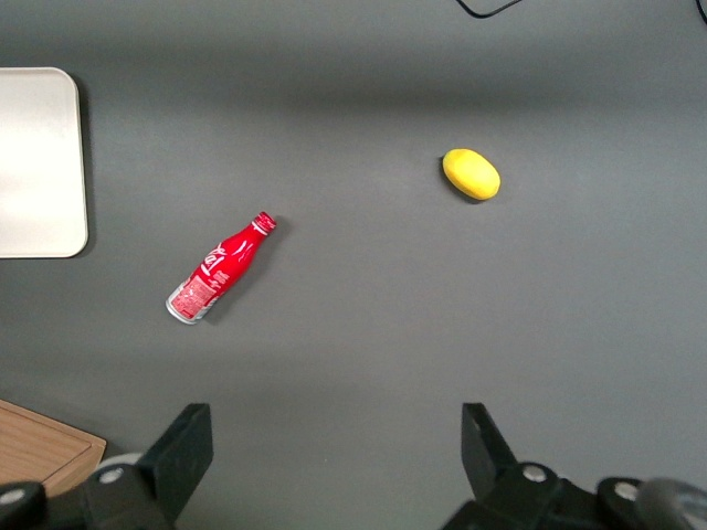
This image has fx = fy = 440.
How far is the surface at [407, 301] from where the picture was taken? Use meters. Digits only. 0.600
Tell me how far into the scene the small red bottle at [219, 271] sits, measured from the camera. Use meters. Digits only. 0.547
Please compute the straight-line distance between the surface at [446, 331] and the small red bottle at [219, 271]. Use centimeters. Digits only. 31.3
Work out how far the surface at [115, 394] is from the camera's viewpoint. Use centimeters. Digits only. 61.1
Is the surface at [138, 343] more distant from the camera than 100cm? No
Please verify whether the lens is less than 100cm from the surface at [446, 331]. Yes
